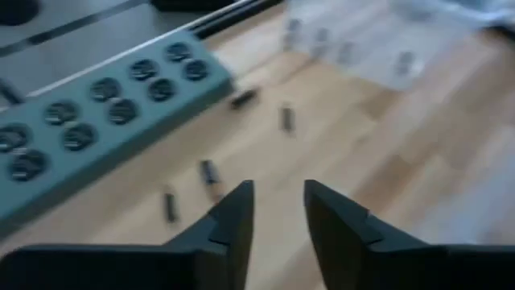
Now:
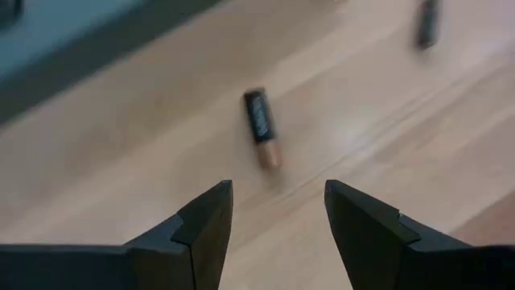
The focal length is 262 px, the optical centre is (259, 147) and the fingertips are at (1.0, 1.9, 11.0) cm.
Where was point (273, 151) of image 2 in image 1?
[219, 187]
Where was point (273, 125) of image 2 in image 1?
[219, 176]
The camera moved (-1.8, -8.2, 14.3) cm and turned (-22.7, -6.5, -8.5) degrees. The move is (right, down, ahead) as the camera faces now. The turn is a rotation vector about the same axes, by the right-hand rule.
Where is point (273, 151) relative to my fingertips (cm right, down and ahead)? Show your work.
Same point in image 1: (219, 187)
Lens distortion: small
Corrected for the turn = (219, 187) rotated by (22.7, 6.5, 8.5) degrees = (251, 78)
Parallax in y = 78 − 151 = -73 px
Pixels from centre = 78 − 147 = -69 px
Depth = (focal length × move down − pixels from centre × move ahead) ÷ parallax = (262 × (-8.2) − (-69) × 14.3) ÷ (-73) = (-2148.4 − (-986.7)) ÷ (-73) = -1161.7 ÷ (-73) = 15.9 cm
Right of the camera = (x − centre x) × depth ÷ focal length = (273 − 259) × 15.9 ÷ 262 = 0.8 cm
Down from the camera = (y − centre y) × depth ÷ focal length = (151 − 147) × 15.9 ÷ 262 = 0.2 cm
Offset = (right, down, depth) − fingertips = (0.8, 0.2, 15.9) − (1.0, 1.9, 11.0) = (-0.2, -1.7, 4.9) cm
Is that point where the fingertips would close? no
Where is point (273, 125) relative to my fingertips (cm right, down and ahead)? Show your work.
Same point in image 1: (219, 176)
Lens distortion: small
Corrected for the turn = (219, 176) rotated by (22.7, 6.5, 8.5) degrees = (252, 66)
Parallax in y = 66 − 125 = -59 px
Pixels from centre = 66 − 147 = -81 px
Depth = (focal length × move down − pixels from centre × move ahead) ÷ parallax = (262 × (-8.2) − (-81) × 14.3) ÷ (-59) = (-2148.4 − (-1158.3)) ÷ (-59) = -990.1 ÷ (-59) = 16.8 cm
Right of the camera = (x − centre x) × depth ÷ focal length = (273 − 259) × 16.8 ÷ 262 = 0.9 cm
Down from the camera = (y − centre y) × depth ÷ focal length = (125 − 147) × 16.8 ÷ 262 = -1.4 cm
Offset = (right, down, depth) − fingertips = (0.9, -1.4, 16.8) − (1.0, 1.9, 11.0) = (-0.1, -3.3, 5.8) cm
Is that point where the fingertips would close? no
